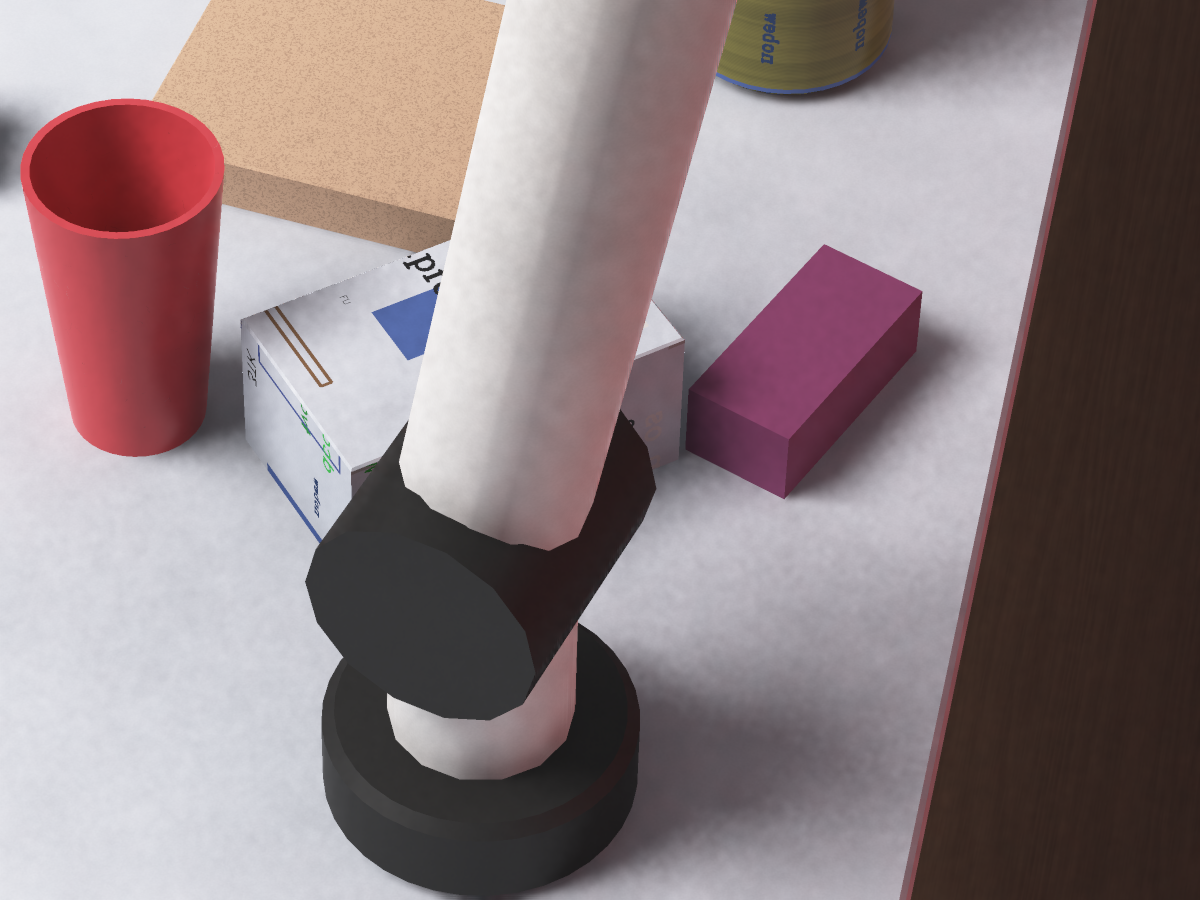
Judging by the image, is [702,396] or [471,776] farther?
[702,396]

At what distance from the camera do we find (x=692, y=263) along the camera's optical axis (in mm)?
1665

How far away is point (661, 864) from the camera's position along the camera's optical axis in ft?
4.858

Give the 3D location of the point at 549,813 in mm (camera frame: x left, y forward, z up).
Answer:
(16, 1450, -112)

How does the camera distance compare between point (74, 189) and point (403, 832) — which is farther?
point (74, 189)

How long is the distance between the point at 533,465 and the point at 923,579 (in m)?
0.256

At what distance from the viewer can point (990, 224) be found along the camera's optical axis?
5.517 ft

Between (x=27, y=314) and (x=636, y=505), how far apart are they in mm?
309

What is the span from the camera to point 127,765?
1.503 m

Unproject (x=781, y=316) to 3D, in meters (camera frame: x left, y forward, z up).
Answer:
(-0.062, 1.606, 0.045)

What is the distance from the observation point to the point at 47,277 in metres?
1.542

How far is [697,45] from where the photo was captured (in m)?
1.220

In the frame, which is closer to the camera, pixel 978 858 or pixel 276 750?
pixel 276 750

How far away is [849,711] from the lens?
152.5cm

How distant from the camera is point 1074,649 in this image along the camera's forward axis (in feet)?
8.151

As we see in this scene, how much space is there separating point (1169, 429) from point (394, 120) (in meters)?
1.000

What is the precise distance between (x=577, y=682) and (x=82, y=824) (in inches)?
6.39

